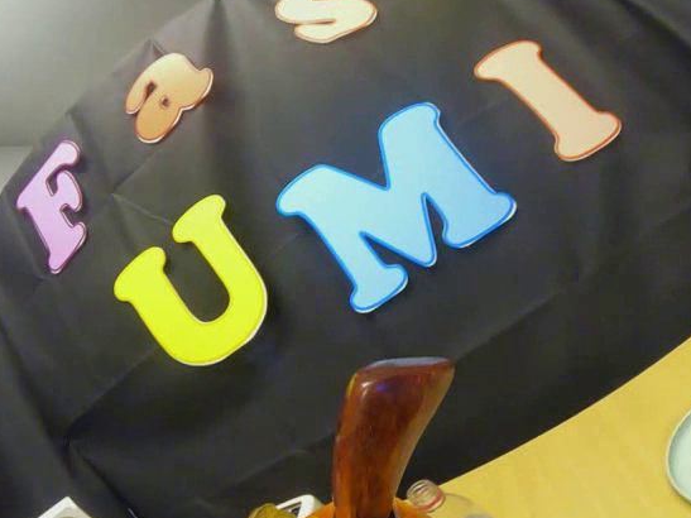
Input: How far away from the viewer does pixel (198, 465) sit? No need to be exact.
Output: approximately 80 centimeters
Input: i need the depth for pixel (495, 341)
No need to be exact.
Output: approximately 70 centimeters
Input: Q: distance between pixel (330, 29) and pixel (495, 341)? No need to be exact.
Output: approximately 80 centimeters
